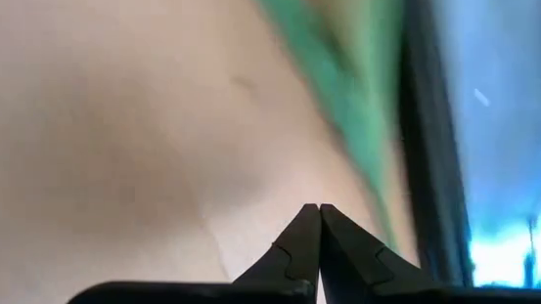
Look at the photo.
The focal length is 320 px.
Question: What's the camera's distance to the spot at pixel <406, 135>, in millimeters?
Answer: ~153mm.

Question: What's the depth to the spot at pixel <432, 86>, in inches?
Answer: ~6in.

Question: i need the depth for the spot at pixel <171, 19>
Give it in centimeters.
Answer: ~10cm.

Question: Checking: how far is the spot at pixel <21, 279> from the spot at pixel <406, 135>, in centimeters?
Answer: ~16cm.

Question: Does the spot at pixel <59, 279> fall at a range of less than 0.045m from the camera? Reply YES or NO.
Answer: NO.

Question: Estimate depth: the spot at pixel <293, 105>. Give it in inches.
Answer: ~5in.

